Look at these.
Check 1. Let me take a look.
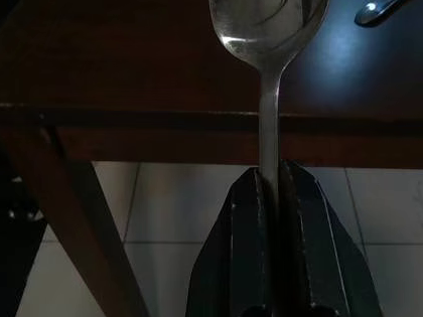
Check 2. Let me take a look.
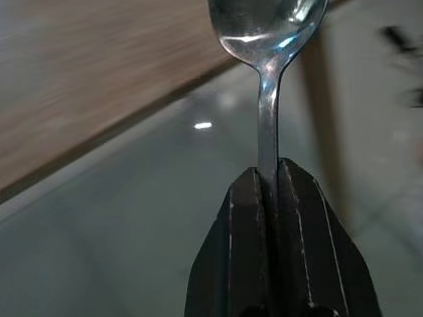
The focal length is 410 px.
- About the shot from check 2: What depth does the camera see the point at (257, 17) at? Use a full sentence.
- The estimated depth of the point at (257, 17) from the camera is 12.2 cm.
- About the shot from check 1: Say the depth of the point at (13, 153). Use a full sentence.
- Along the camera's viewing axis, the point at (13, 153) is 34.4 cm out.
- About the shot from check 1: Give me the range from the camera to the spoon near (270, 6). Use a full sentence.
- The scene depth at the spoon near (270, 6) is 12.1 cm.
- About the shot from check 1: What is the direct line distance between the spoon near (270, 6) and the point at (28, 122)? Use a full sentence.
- The Euclidean distance from the spoon near (270, 6) to the point at (28, 122) measures 24.1 cm.
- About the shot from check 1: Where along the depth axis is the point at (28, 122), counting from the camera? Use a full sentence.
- Along the camera's viewing axis, the point at (28, 122) is 30.8 cm out.
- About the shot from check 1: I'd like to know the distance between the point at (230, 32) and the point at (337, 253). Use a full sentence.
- The point at (230, 32) and the point at (337, 253) sit about 7.8 cm from each other.
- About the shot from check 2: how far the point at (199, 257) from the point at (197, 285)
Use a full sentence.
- The estimated distance from the point at (197, 285) to the point at (199, 257) is 0.6 cm.
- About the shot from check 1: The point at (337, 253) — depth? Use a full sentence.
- Looking through the camera, the point at (337, 253) is about 7.4 cm away.
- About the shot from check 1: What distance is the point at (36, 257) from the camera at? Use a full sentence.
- Relative to the camera, the point at (36, 257) sits at a depth of 97.7 cm.
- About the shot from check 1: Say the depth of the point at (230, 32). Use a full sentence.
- Looking through the camera, the point at (230, 32) is about 12.6 cm away.
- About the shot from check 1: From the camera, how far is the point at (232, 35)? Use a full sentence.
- Relative to the camera, the point at (232, 35) sits at a depth of 12.6 cm.
